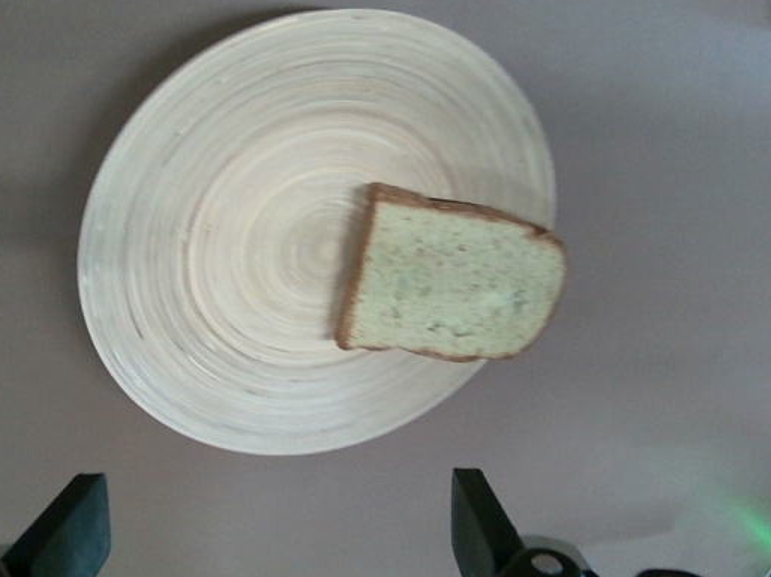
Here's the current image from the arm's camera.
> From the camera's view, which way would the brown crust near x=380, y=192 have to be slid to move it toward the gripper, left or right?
left
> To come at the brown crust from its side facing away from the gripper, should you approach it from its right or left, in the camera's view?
right
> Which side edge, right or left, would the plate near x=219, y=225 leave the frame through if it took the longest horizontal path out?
right
